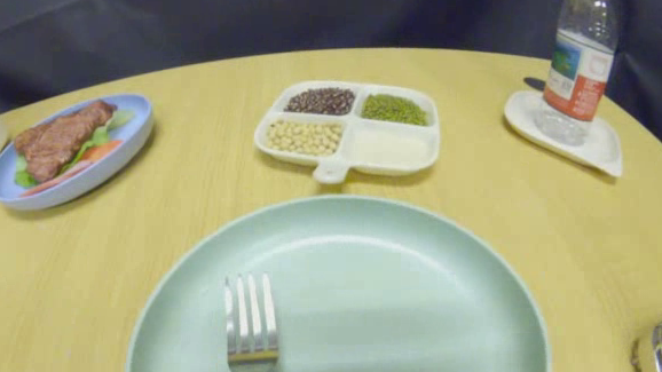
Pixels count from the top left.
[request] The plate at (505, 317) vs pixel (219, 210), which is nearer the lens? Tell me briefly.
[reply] I'd say the plate at (505, 317).
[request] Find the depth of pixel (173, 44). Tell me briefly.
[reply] Its depth is about 0.61 m.
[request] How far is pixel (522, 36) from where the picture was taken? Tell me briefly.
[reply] Estimated at 0.70 m.
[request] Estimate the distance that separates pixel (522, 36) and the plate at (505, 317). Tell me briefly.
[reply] Straight line: 0.81 m.
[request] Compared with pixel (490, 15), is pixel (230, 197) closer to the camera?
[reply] Yes.
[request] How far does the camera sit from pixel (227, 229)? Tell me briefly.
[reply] Approximately 0.20 m.
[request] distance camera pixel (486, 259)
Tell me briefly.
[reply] It's 0.20 m away.
